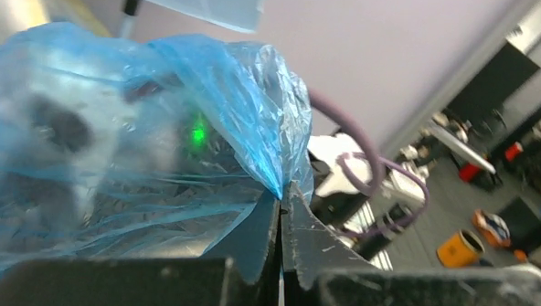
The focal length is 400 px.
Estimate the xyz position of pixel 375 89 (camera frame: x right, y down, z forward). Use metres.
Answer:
(0.231, -0.141, 0.861)

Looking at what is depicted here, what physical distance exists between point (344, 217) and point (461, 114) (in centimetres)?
61.2

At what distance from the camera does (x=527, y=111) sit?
15.257 feet

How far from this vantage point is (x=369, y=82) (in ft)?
2.782

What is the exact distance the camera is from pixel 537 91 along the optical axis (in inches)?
178.53

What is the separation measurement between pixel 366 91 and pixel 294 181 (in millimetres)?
769

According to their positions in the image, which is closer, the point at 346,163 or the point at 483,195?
the point at 346,163

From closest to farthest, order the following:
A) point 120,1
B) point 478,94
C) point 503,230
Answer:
point 120,1
point 478,94
point 503,230

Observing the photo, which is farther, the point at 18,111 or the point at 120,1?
the point at 120,1

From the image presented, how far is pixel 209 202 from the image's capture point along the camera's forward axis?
150mm

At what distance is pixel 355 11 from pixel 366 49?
0.087 meters

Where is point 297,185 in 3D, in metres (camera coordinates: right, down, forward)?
(0.009, 0.011, 0.138)

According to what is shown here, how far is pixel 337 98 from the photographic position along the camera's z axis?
865 millimetres

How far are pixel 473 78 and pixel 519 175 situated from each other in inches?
205.77

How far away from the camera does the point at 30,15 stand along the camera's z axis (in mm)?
443

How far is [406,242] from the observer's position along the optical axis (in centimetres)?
299.2

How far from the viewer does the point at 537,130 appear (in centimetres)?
493.6

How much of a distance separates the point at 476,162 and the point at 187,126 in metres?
1.136

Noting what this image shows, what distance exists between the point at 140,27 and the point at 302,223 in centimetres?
71.1

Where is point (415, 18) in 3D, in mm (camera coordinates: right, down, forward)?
(288, -267, 764)

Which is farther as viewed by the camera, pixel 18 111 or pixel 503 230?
pixel 503 230

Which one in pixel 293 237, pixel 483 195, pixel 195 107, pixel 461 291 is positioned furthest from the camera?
pixel 483 195

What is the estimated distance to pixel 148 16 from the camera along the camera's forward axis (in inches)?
28.05
